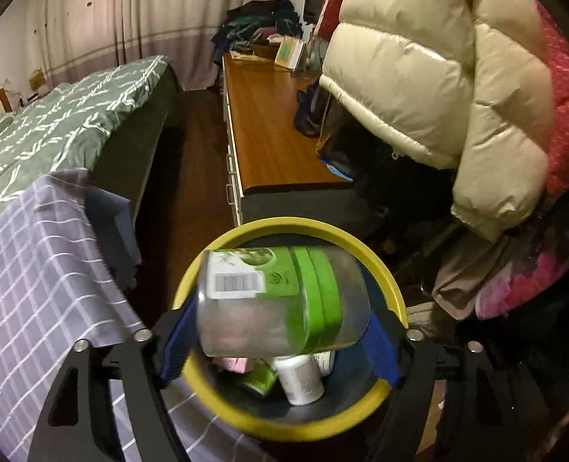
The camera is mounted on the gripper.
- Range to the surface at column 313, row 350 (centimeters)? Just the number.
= 9.0
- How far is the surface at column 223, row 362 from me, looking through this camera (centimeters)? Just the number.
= 21.1
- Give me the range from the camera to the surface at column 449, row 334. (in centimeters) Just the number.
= 32.2
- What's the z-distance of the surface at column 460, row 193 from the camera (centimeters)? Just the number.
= 18.2
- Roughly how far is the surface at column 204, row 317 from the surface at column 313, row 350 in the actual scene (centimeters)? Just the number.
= 4.8
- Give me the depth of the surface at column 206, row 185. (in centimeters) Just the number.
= 131.6
